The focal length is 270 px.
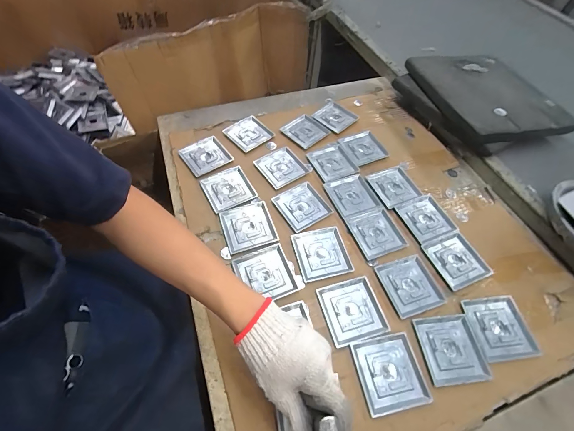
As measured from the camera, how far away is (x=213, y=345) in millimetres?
396

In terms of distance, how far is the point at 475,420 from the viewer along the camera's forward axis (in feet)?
1.225

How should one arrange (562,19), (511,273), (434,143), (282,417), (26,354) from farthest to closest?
1. (562,19)
2. (434,143)
3. (511,273)
4. (282,417)
5. (26,354)

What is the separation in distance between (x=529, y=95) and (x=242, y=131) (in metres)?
0.684

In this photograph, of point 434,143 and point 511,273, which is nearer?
point 511,273

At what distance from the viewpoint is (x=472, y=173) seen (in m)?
0.611

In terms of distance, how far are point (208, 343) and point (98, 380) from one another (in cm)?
14.2

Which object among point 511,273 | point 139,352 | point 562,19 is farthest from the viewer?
point 562,19

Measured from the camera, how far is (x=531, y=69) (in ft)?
4.828

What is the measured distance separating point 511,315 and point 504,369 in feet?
0.289

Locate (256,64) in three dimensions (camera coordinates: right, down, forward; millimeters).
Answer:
(-87, -420, 743)

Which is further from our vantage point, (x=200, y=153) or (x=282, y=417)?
(x=200, y=153)

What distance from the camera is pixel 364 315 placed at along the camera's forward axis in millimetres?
431

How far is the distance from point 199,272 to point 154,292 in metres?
0.178

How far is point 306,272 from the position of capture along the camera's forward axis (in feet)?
1.513

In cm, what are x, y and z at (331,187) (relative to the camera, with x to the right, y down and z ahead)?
(9.1, -5.9, 55.9)

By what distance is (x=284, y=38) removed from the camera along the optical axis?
0.721 m

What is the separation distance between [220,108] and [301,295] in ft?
1.690

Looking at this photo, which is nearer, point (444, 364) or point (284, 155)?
point (444, 364)

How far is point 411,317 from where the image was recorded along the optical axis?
17.05 inches

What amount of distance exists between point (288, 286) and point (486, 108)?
1.922 feet

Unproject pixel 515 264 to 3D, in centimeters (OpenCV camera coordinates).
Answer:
(41.8, 9.0, 50.7)

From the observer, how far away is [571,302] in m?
0.467
